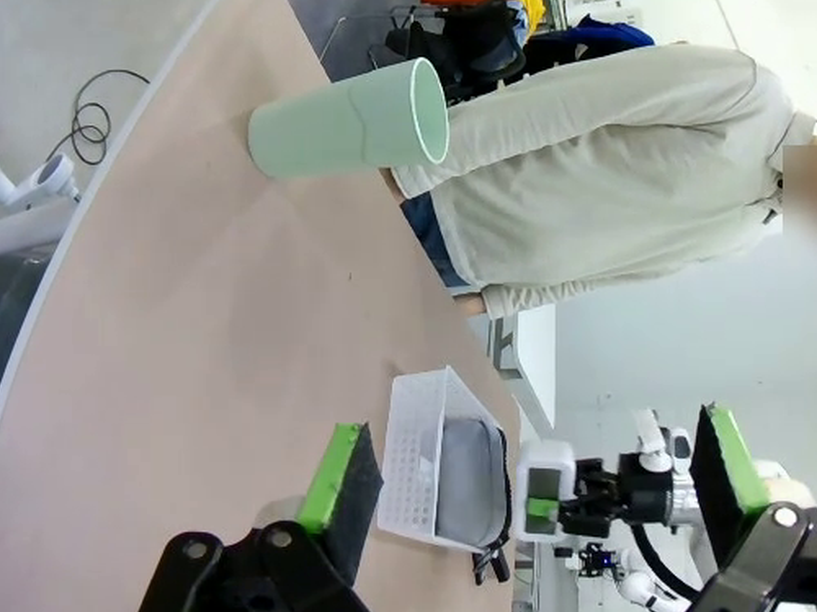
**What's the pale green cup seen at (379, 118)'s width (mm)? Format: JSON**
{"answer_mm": 72}

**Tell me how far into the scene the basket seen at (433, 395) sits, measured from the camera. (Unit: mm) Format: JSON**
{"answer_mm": 698}

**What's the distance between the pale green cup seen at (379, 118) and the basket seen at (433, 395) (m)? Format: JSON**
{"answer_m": 0.382}

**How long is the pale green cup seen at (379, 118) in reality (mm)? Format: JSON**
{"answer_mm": 171}

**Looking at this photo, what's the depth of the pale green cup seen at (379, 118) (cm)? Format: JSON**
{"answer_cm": 43.4}

